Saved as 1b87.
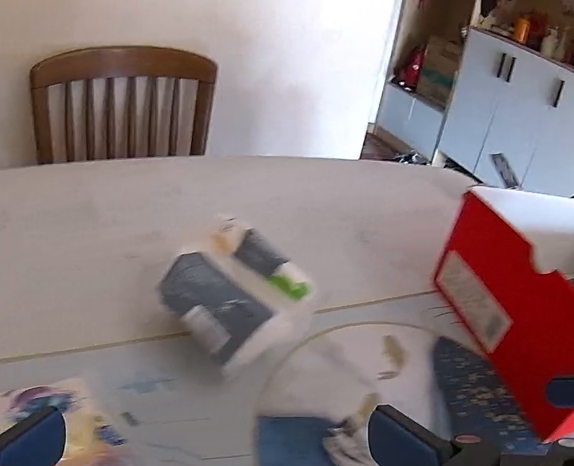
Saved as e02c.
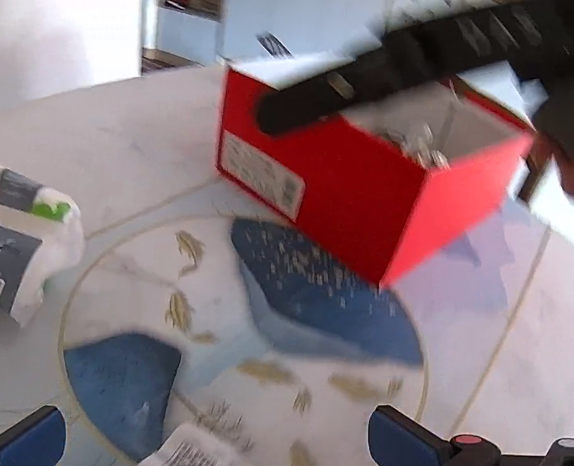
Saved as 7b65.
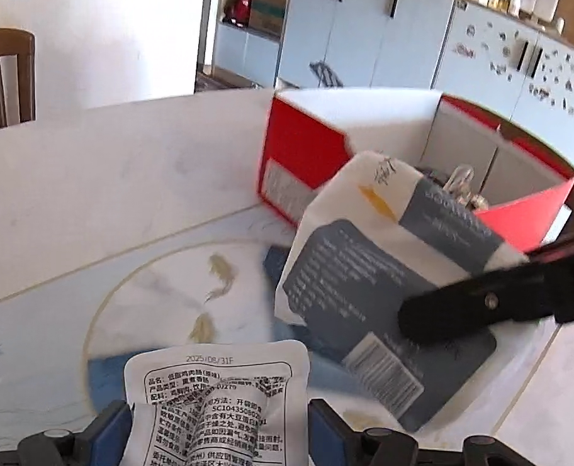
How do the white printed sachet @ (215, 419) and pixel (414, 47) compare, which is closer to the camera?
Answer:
the white printed sachet @ (215, 419)
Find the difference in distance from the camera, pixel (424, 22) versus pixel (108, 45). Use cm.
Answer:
85 centimeters
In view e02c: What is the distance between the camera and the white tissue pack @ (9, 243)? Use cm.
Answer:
24 centimeters
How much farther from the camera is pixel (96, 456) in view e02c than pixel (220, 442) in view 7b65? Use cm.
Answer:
8 centimeters
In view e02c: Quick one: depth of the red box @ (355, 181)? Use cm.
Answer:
35 centimeters
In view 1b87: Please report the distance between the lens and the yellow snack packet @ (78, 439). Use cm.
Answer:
20 centimeters
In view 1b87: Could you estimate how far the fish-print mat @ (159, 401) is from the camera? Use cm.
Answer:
28 centimeters
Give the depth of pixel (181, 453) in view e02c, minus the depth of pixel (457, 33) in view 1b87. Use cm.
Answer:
-244 centimeters
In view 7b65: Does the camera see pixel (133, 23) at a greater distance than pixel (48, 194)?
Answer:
yes
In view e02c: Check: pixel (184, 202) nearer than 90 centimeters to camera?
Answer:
yes
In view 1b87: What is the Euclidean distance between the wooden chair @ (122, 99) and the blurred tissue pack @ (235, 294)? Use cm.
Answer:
96 centimeters
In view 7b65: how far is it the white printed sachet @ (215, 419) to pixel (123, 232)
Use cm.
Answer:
28 centimeters
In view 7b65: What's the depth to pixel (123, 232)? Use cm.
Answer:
38 centimeters
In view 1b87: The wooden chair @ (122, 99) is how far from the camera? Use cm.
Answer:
110 centimeters
